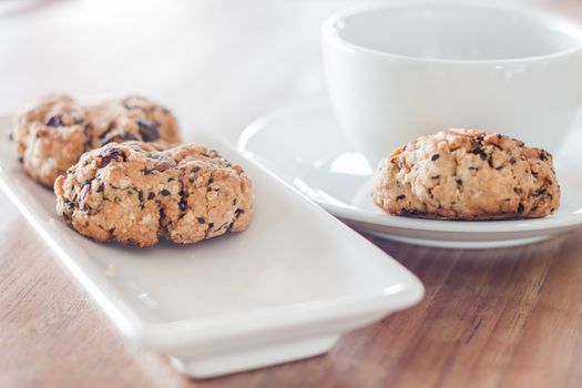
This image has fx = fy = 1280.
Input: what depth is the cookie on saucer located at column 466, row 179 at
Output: From the viewpoint of this photo, the cookie on saucer located at column 466, row 179 is 39.6 centimeters away.
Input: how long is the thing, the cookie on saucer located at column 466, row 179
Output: Measured end to end, the cookie on saucer located at column 466, row 179 is approximately 5.7 centimeters.
